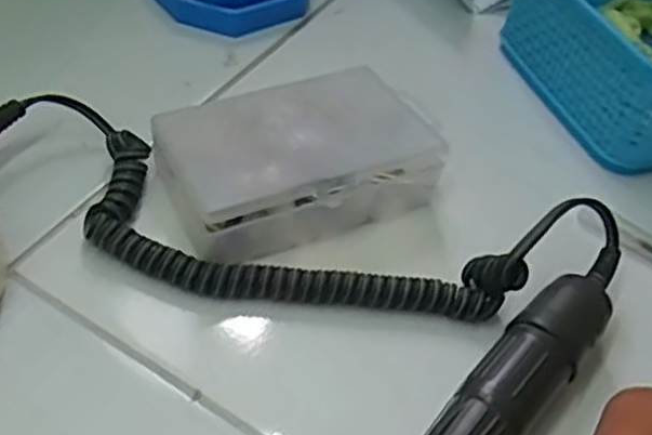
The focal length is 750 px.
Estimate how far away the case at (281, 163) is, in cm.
34.2
